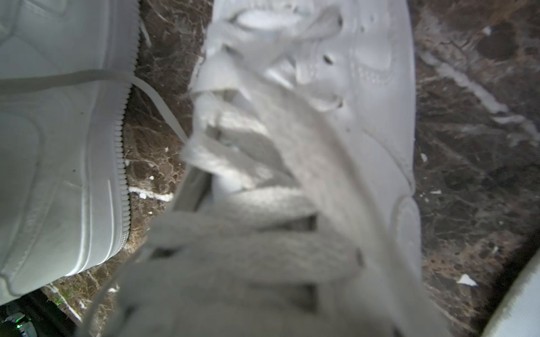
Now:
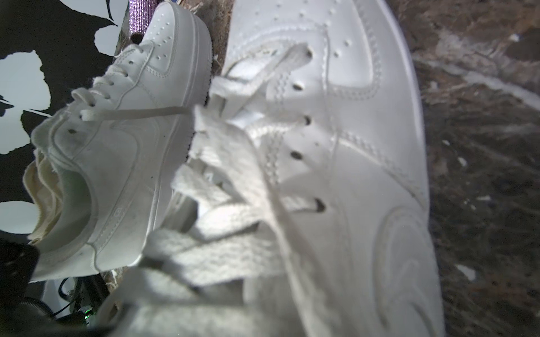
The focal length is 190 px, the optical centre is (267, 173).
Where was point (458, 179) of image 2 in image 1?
[418, 174]
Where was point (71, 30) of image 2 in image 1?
out of view
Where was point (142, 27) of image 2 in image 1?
out of view
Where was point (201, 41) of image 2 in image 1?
out of view
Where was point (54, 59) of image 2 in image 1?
out of view
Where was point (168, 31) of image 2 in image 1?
out of view
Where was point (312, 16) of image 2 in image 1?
out of view
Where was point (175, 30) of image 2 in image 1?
out of view
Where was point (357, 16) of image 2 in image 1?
out of view
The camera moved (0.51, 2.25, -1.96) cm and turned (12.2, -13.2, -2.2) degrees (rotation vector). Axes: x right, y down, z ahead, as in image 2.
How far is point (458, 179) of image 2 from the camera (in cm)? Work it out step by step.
Same point in image 1: (418, 174)
Lens distortion: small
With the camera's turn undone = (418, 174) rotated by (-12.2, 13.2, 2.2) degrees = (514, 230)
Shift in x = 514 − 458 = 56 px
Pixels from centre = 514 − 267 = 247 px
Depth = (focal length × move right − pixels from centre × move ahead) ÷ shift = (190 × 0.51 − 247 × (-1.96)) ÷ 56 = (96.9 − (-484.12)) ÷ 56 = 581.02 ÷ 56 = 10.4 cm
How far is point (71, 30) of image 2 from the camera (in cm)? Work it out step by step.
Same point in image 1: out of view, so can't triangulate
Depth by eye ≈ 39.4 cm
